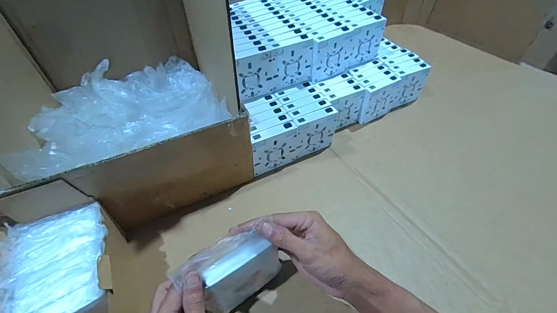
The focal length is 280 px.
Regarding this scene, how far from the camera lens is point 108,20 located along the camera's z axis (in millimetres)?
500

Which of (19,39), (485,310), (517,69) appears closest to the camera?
(485,310)

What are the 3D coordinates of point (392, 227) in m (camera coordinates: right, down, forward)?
(0.179, 0.112, 0.449)

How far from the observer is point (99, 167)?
1.101ft

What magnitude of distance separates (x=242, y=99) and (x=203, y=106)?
0.243ft

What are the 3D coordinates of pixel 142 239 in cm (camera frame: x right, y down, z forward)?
(-20.6, 12.5, 42.3)

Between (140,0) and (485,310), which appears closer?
(485,310)

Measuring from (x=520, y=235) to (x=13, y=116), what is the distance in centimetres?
73.9

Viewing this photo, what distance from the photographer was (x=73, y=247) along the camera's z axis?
0.316 meters

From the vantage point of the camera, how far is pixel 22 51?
17.11 inches

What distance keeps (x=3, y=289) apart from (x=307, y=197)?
38.8cm

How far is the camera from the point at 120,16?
50.4 centimetres

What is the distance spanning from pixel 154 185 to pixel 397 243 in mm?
373

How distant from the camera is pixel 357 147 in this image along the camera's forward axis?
1.828 feet

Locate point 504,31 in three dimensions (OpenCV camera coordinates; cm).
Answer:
(61.3, -34.0, 76.5)

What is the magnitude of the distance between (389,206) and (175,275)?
34.6cm

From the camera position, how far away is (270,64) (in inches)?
19.38

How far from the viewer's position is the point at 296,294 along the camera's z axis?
1.223 ft

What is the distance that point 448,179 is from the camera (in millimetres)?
501

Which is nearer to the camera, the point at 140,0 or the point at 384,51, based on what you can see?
the point at 140,0

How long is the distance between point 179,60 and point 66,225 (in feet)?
1.270

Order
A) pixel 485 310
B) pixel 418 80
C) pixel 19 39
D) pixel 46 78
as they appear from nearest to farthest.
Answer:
pixel 485 310
pixel 19 39
pixel 46 78
pixel 418 80

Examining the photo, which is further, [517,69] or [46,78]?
[517,69]
